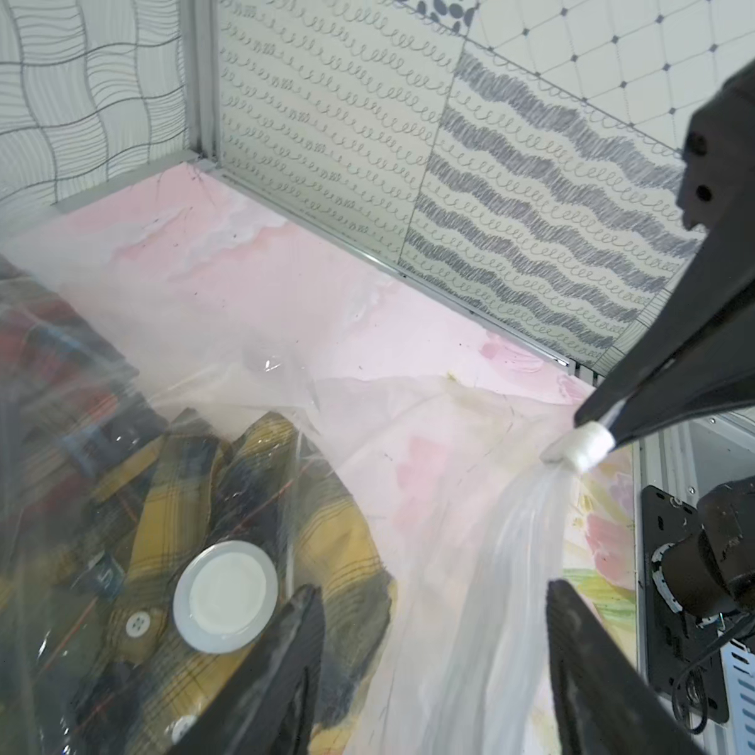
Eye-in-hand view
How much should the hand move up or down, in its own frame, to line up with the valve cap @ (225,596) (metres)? Down by 0.116 metres.
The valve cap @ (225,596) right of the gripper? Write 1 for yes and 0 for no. 0
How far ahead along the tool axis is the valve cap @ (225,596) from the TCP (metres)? 0.087 metres.
